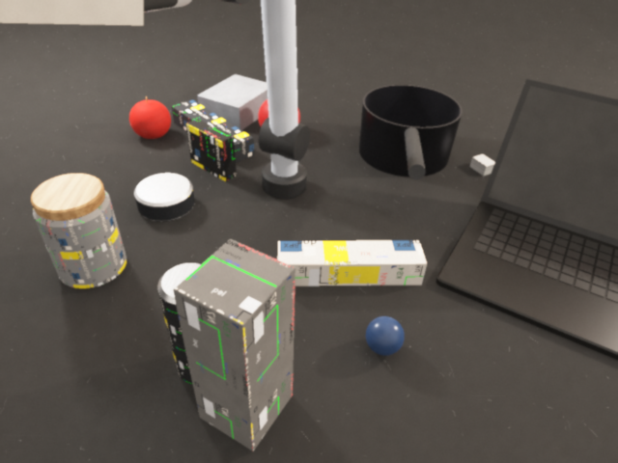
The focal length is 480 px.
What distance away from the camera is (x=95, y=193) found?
1.827 ft

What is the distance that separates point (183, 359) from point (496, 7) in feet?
5.58

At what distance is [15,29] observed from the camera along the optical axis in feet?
4.40

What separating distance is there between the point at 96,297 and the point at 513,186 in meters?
0.61

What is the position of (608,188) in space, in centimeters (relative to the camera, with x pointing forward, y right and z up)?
(68.3, 42.3, 6.1)

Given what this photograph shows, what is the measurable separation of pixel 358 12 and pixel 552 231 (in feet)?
3.77

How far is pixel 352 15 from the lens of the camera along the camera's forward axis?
1549 mm

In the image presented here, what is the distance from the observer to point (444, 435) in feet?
1.56

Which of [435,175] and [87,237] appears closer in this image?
[87,237]

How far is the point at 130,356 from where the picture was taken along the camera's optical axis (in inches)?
21.05

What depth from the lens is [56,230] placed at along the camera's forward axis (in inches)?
21.33

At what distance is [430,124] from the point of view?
923 millimetres

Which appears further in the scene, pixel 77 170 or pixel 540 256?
pixel 77 170

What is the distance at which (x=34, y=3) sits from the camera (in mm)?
273

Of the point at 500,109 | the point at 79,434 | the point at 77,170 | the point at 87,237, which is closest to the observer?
the point at 79,434

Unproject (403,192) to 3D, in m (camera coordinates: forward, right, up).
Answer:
(0.797, 0.155, 0.064)

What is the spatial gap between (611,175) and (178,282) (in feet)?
1.99
